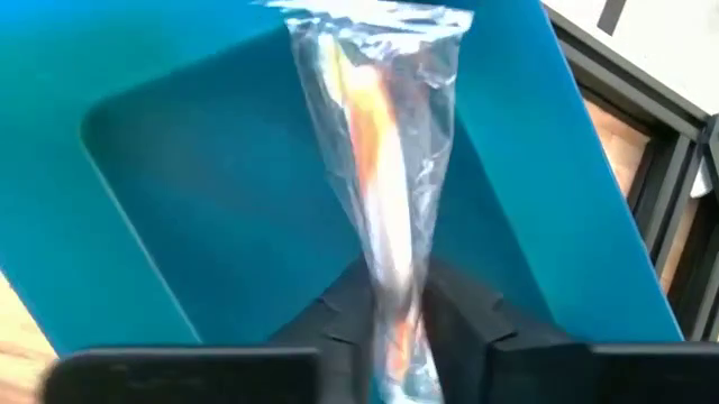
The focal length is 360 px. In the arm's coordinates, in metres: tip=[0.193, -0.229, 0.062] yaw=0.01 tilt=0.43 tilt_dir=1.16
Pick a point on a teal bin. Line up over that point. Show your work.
Teal bin: pixel (178, 236)
Spot straight below the gripper: (401, 263)
Error right in the picture ≈ -0.080 m
Error up in the picture ≈ 0.005 m
Picture right, in the arm's axes = (cos(yaw), sin(yaw)) = (cos(0.01), sin(0.01)) = (1.000, 0.010)
Picture up, in the arm's axes = (-sin(yaw), cos(yaw)) = (-0.010, 1.000)
Move = error right × picture right + error up × picture up = -0.080 × (1.000, 0.010) + 0.005 × (-0.010, 1.000) = (-0.080, 0.004) m
New position = tip + move = (0.193, -0.229) + (-0.080, 0.004) = (0.113, -0.225) m
Length of the move = √((-0.080)² + 0.004²) = 0.080 m
Already lined up (within 0.02 m)? 0.080 ≥ 0.02, so no
